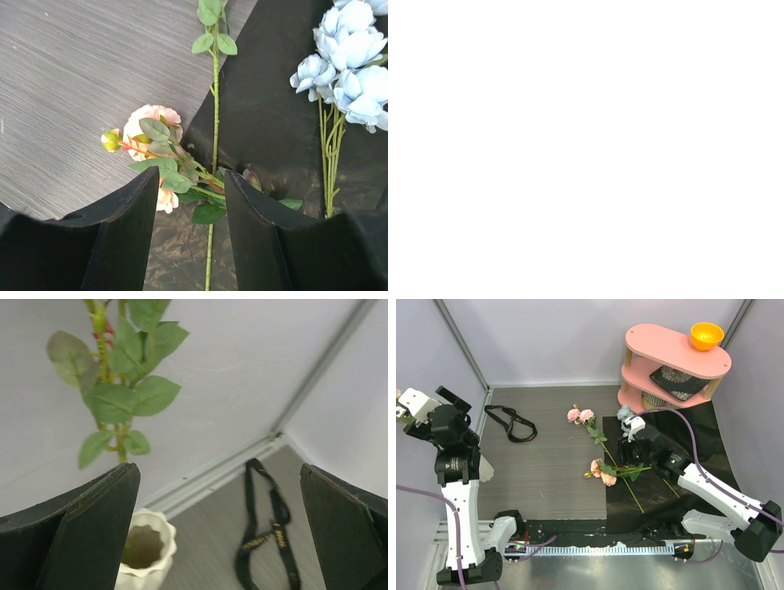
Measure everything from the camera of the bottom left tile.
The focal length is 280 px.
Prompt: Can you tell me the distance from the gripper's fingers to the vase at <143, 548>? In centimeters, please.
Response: About 22.6 cm.

